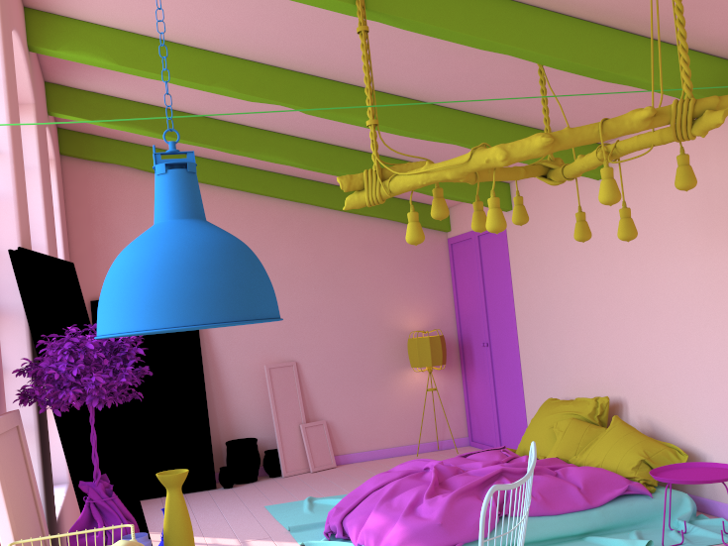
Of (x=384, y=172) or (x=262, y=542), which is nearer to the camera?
(x=384, y=172)

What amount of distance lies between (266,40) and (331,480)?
197 inches

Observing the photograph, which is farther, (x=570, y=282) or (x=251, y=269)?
(x=570, y=282)

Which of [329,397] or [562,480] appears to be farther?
[329,397]

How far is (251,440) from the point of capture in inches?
382

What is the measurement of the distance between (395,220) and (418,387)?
2.06m

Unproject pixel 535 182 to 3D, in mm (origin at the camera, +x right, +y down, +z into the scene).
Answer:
(1671, -877, 8624)

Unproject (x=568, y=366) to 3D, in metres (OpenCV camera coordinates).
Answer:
(1.92, 0.88, 8.29)

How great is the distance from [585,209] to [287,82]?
9.45 ft

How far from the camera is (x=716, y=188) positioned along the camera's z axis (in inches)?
240

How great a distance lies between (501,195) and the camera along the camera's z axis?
359 inches

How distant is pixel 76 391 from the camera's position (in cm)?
300

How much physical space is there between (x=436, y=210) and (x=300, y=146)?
4070 millimetres

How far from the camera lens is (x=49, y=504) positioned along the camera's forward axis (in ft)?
14.9

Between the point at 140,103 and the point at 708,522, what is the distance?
19.6 ft

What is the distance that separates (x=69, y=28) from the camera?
6313 mm

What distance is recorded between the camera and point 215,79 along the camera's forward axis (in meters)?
6.57

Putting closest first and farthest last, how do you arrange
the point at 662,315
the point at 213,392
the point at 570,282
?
1. the point at 662,315
2. the point at 570,282
3. the point at 213,392

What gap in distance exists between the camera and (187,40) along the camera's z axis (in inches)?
253

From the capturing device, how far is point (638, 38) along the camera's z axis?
5.25 m

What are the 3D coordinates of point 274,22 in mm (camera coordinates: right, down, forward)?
(-592, -1660, 5862)

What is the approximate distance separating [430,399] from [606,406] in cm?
356

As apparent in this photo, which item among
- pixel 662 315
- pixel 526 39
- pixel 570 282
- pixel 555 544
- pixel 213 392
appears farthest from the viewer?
pixel 213 392
